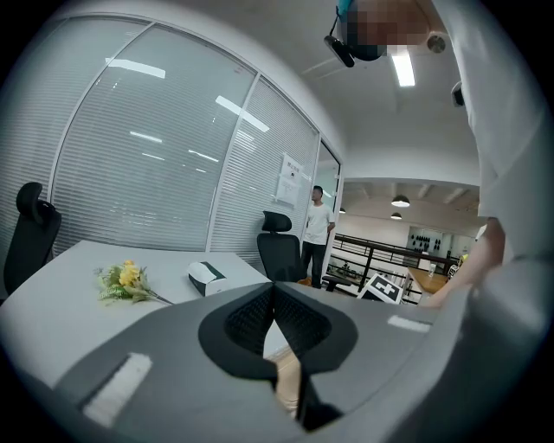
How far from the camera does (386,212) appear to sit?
3.774 metres

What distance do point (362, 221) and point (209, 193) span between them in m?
5.117

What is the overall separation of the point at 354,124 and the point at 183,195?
3546mm

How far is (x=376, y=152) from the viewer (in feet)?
6.556

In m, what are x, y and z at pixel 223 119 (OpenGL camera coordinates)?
(-0.365, 0.721, -0.773)

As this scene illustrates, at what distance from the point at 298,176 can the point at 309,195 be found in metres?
0.335

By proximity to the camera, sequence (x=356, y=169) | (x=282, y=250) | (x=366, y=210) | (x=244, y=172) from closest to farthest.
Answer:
(x=244, y=172), (x=282, y=250), (x=356, y=169), (x=366, y=210)

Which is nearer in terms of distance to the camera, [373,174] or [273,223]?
[273,223]

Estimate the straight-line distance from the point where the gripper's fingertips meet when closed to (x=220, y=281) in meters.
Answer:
0.395

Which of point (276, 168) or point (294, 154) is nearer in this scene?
point (276, 168)

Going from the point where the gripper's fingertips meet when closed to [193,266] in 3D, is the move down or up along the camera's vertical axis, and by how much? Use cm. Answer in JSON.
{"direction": "down", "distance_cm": 13.1}

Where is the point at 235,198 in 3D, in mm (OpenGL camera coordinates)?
(-296, 159, -952)

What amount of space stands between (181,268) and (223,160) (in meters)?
0.729

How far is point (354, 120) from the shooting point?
2292 millimetres

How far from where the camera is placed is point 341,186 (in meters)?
2.359

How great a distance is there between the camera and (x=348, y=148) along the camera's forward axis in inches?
94.51

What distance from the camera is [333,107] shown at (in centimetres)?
185.3

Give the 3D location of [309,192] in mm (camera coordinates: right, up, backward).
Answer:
(444, 347, -1613)

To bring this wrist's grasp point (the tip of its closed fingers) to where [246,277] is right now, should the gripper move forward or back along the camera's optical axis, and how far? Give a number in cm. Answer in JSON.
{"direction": "forward", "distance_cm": 52.1}

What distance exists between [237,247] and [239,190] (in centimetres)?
44.8

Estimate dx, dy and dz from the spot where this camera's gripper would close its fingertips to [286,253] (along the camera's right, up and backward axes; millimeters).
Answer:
(99, -243, -993)

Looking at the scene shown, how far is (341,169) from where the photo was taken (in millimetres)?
2311

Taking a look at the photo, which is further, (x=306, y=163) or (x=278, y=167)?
(x=306, y=163)

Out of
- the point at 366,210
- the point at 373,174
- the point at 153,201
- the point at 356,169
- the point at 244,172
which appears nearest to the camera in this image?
the point at 153,201

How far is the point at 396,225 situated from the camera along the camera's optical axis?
12.589 feet

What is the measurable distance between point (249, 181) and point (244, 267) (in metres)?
0.656

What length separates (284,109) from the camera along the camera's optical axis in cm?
113.3
